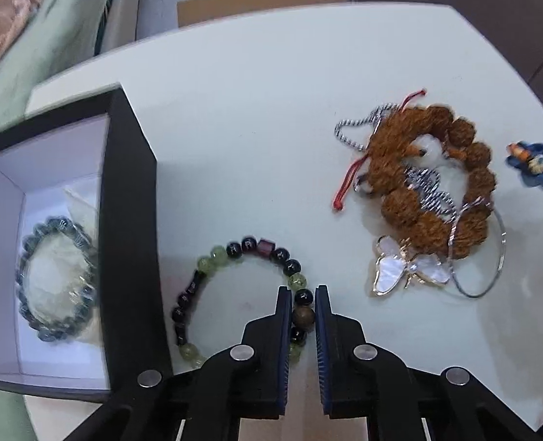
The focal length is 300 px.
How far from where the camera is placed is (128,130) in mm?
115

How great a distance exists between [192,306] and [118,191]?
0.062 meters

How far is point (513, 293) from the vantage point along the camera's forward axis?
0.415ft

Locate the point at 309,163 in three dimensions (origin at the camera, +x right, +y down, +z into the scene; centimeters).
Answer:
(2.0, -3.1, 15.8)

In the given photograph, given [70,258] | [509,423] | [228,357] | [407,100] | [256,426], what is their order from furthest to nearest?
[407,100], [70,258], [256,426], [228,357], [509,423]

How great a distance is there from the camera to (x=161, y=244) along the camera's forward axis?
14.2 cm

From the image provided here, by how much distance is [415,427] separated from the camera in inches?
1.85

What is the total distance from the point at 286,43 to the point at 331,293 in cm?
17.9

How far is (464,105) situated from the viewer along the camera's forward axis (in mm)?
177

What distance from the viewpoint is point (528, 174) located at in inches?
3.81

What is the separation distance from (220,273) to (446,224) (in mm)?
109

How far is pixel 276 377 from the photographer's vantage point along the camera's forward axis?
0.235 ft

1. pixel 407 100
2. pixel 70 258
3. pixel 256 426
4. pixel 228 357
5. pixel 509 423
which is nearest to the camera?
pixel 509 423

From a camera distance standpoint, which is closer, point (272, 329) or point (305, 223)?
point (272, 329)

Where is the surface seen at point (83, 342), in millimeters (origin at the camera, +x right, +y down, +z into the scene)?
(-95, 59, 119)

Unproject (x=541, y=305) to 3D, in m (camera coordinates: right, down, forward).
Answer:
(0.162, 0.053, 0.121)

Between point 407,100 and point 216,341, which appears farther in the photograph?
point 407,100

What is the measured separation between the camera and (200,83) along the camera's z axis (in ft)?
0.596

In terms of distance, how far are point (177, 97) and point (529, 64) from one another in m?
0.685

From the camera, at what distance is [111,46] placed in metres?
0.491

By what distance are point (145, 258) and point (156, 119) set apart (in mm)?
95

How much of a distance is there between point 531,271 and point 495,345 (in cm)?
5.5

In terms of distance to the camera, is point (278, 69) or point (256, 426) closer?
point (256, 426)
